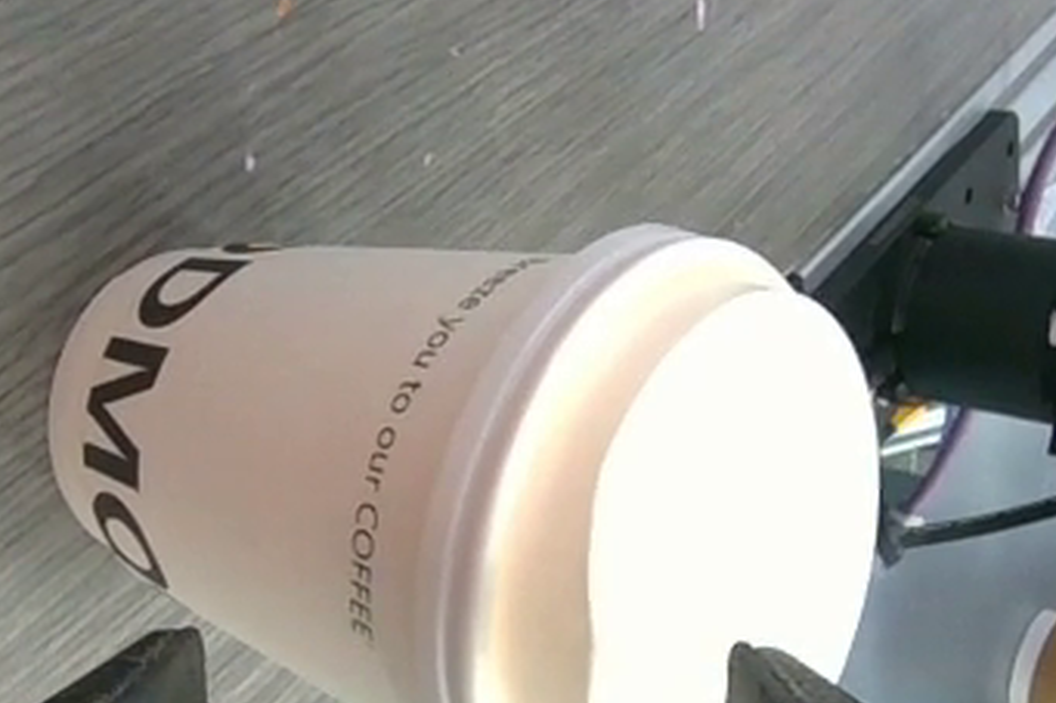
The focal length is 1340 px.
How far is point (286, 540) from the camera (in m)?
0.179
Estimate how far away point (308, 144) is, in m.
0.264
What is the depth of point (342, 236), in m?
0.277
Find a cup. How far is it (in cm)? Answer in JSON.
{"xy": [487, 472], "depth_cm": 15.3}
